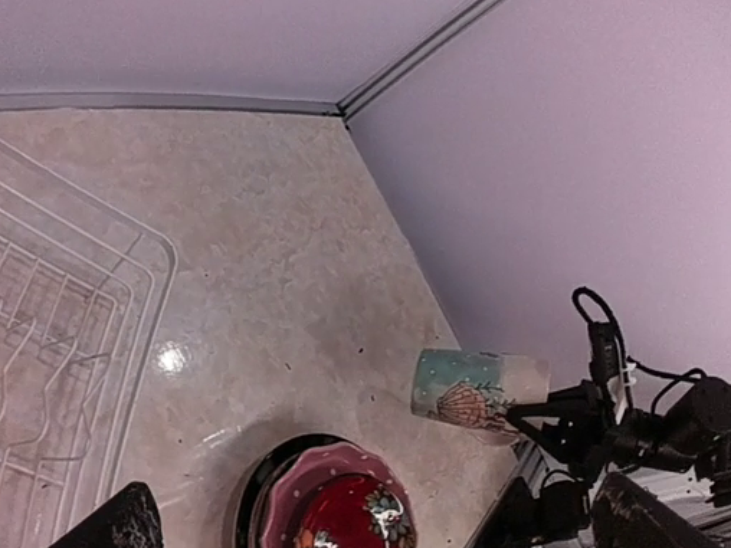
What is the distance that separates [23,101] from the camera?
436 millimetres

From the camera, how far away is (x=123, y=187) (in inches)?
19.56

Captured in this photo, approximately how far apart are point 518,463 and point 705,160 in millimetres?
600

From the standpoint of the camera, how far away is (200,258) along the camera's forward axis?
1.766 ft

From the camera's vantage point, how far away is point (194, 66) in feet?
1.964

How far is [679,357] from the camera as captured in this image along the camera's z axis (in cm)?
72.3

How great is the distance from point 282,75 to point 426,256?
42.3 cm

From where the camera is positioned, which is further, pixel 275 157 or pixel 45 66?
pixel 275 157

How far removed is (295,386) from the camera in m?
0.562

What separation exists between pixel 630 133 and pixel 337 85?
1.674 ft

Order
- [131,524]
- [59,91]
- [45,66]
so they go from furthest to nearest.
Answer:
[59,91]
[45,66]
[131,524]

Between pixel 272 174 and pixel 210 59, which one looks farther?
pixel 272 174

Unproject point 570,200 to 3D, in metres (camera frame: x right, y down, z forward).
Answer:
(0.336, -0.119, 0.783)

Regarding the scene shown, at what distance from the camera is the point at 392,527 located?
48.3 centimetres

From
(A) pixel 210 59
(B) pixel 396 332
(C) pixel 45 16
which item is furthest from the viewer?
(B) pixel 396 332

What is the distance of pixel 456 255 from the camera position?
914 millimetres

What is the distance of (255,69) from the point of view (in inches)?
26.90

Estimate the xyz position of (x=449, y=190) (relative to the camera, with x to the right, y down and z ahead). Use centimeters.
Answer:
(15.1, -14.9, 89.7)

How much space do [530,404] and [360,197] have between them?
471 mm

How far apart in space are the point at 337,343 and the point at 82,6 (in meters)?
0.489

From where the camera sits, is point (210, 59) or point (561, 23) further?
point (561, 23)

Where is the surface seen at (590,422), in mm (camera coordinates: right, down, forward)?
(214, 143, 440)

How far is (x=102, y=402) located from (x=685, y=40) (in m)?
0.892
